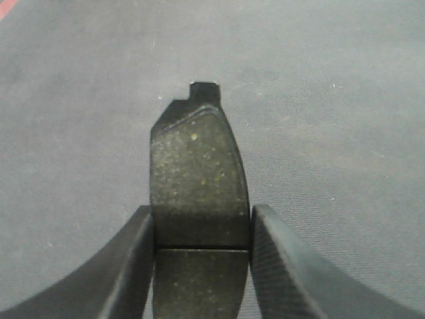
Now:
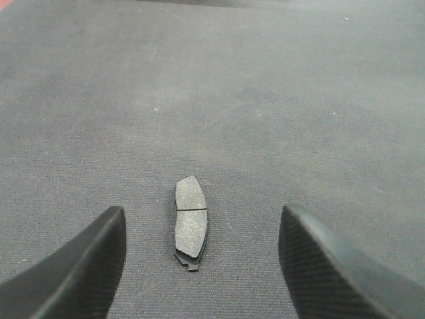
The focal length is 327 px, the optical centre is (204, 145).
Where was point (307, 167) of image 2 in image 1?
[309, 139]
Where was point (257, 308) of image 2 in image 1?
hidden
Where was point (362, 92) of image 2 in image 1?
[361, 62]
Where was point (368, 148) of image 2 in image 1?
[368, 116]
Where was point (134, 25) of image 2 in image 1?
[132, 18]
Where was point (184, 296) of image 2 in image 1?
hidden
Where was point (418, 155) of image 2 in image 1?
[418, 119]
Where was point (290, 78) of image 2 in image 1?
[288, 55]
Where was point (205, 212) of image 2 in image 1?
hidden
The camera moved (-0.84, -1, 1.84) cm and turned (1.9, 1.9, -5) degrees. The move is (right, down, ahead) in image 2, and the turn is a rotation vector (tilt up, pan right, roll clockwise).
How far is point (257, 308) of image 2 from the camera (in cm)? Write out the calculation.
Same point in image 1: hidden, so can't triangulate
Depth by eye ≈ 29.4 cm
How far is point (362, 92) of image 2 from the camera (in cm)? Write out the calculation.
Same point in image 1: (361, 62)
Lens distortion: small
Without the rotation = (361, 62) rotated by (-1.9, -1.9, 5) degrees = (353, 88)
Disparity in x = 353 - 362 = -9 px, too small to triangulate
Depth by eye ≈ 56.4 cm
